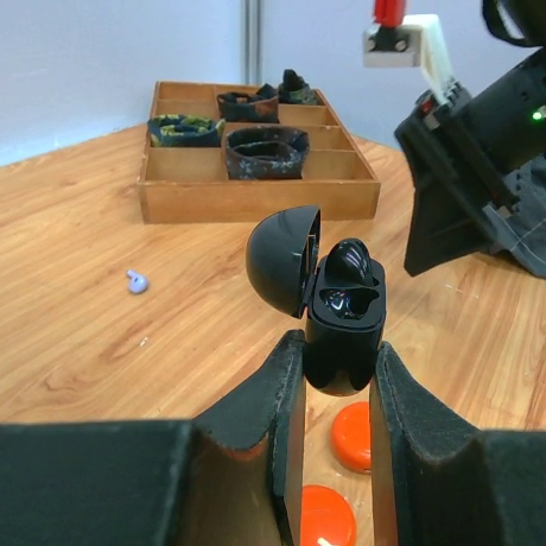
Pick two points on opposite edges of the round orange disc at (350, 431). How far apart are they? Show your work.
Real size ≈ 4.1 cm
Edge pixels: (350, 405), (350, 468)
Size in the image = 468 - 405 = 63 px
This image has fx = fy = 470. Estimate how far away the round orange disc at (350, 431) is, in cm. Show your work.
Depth = focal length × real size / size in the image = 470 × 4.1 / 63 = 30.6 cm
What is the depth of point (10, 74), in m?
0.551
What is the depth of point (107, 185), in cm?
54.8
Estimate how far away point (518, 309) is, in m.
0.458
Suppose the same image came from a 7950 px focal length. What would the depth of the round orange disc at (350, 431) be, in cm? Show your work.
Depth = focal length × real size / size in the image = 7950 × 4.1 / 63 = 517.4 cm
